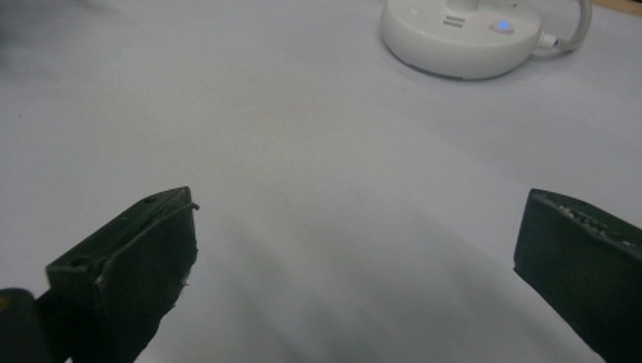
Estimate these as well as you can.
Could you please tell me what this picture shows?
It shows a mostly empty white surface seen between two dark gripper fingers, with part of a rounded white device at the top.

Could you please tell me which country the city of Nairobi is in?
Kenya

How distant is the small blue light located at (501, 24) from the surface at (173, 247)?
25.6 cm

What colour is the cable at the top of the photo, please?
The cable is white.

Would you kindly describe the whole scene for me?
Two dark, worn-looking gripper fingers reach in from the lower left and right over a plain white surface. Near the top edge sits part of a rounded white device with a glowing light and a cable on its right side. Soft shadows fall across the surface, which is otherwise mostly bare.

